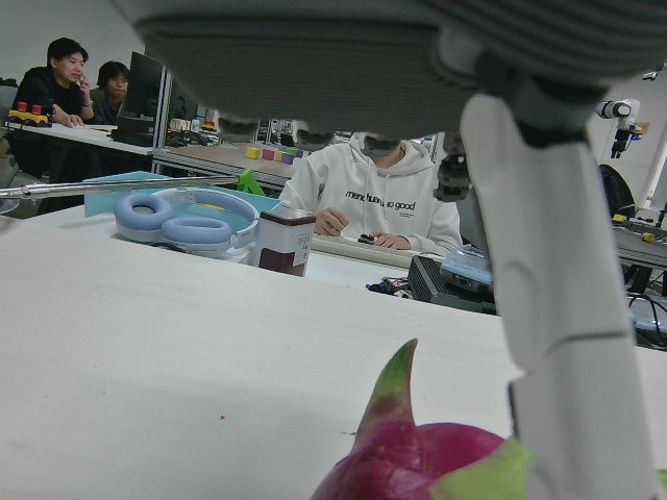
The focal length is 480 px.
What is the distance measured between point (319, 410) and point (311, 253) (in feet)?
2.433

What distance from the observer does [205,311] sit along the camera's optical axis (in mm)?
465

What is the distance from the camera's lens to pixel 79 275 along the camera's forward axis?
49.1 cm

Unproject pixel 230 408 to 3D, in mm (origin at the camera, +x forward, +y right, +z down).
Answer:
(324, -70, 108)

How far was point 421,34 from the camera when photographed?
8.0cm

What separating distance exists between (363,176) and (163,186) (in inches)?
29.48

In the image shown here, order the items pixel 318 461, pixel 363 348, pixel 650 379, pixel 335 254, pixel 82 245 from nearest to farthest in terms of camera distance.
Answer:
pixel 318 461 < pixel 363 348 < pixel 650 379 < pixel 82 245 < pixel 335 254

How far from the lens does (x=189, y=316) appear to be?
1.476 feet

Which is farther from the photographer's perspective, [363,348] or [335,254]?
[335,254]

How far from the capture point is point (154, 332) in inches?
15.97

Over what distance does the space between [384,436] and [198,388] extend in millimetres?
201

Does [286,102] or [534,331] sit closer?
[534,331]

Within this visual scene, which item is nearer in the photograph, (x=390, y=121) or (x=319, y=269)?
(x=390, y=121)

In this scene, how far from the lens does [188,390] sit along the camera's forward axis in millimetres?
336

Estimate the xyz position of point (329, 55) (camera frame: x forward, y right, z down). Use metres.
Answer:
(0.085, -0.001, -0.034)

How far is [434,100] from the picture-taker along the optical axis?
9.6 cm

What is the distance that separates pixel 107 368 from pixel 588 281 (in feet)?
1.135

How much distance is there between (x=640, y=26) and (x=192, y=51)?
7.0cm

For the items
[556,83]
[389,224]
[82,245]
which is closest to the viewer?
[556,83]

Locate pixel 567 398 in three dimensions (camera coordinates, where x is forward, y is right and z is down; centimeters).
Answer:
(6.9, 3.3, 2.2)

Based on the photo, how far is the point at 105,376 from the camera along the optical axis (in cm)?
33.1

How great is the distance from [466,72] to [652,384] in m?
0.563

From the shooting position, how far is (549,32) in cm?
6.4
